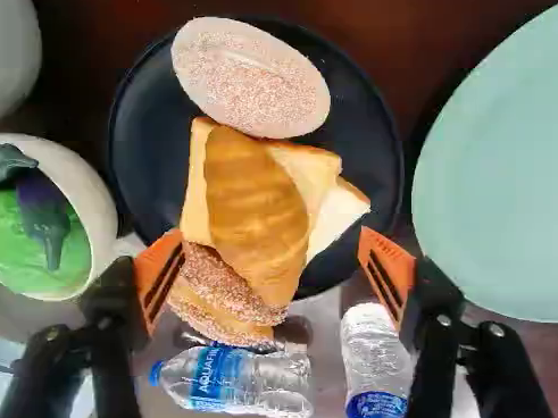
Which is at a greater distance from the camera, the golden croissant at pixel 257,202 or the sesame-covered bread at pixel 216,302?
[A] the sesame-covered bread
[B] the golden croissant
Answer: [A]
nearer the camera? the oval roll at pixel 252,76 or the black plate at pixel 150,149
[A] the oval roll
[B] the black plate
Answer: [A]
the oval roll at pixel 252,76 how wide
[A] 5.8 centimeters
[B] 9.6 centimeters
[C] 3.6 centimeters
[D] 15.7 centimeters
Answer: [A]
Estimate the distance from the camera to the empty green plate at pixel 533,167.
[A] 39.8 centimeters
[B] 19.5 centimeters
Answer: [B]
